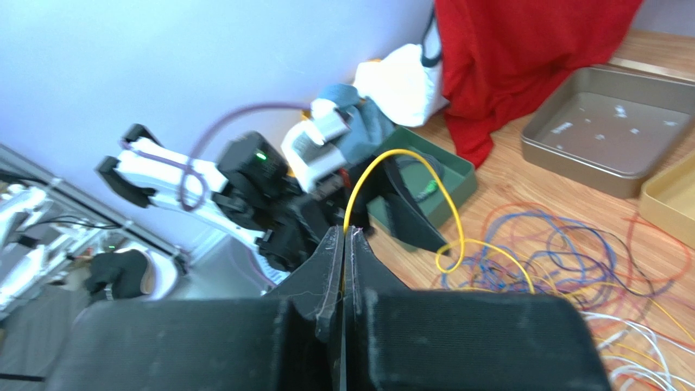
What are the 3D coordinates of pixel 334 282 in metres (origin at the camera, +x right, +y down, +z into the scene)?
(-0.002, 0.022, 0.089)

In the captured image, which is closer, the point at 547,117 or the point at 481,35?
the point at 481,35

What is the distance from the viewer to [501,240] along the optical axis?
1.835 feet

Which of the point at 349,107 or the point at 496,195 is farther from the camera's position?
the point at 349,107

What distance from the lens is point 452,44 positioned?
20.41 inches

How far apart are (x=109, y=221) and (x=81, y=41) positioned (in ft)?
1.163

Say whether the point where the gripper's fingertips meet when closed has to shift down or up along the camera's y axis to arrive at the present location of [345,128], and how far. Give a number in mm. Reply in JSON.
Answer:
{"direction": "up", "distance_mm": 76}

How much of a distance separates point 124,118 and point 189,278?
388 mm

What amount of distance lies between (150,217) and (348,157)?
47.7 centimetres

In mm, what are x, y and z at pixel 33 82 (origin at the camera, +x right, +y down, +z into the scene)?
(-521, -187, 583)

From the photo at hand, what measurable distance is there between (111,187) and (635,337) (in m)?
0.733

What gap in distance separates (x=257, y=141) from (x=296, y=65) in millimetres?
503

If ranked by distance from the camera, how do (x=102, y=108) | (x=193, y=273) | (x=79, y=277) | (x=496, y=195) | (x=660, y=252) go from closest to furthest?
(x=660, y=252) < (x=496, y=195) < (x=102, y=108) < (x=193, y=273) < (x=79, y=277)

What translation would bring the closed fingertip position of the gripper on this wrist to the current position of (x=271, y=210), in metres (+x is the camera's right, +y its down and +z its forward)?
(-0.082, 0.001, 0.254)

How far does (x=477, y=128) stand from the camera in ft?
2.215

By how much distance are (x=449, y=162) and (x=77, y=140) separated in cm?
70.3

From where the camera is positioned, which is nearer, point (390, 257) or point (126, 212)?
point (390, 257)

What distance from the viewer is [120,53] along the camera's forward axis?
622mm

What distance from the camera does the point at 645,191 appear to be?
1.513 feet

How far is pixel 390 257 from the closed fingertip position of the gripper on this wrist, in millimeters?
499

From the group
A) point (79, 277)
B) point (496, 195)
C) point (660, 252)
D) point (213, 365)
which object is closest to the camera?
point (213, 365)

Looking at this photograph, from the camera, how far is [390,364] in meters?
0.031

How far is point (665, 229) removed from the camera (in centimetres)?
46.1

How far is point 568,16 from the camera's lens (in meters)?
0.535

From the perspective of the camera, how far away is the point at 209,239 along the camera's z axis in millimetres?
886

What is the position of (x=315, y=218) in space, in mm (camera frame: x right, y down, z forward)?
(-24, 21, 305)

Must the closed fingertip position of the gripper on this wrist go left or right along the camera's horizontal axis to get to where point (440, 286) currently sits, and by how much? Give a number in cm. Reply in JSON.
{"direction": "right", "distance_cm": 15.6}
